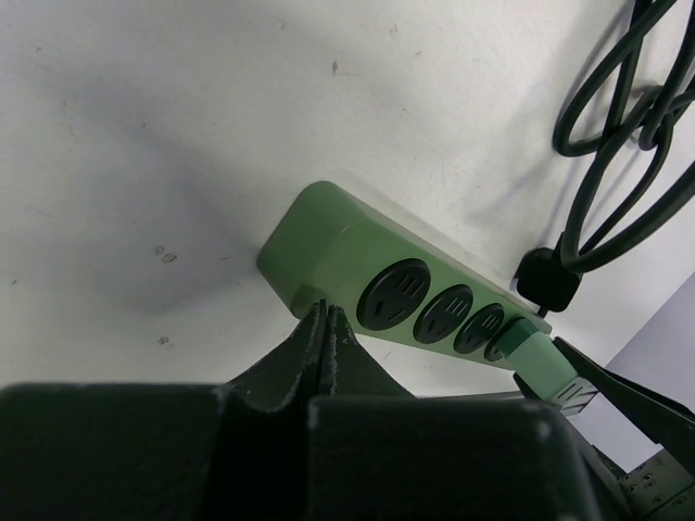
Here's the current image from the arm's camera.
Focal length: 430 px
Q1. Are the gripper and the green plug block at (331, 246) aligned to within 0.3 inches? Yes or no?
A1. no

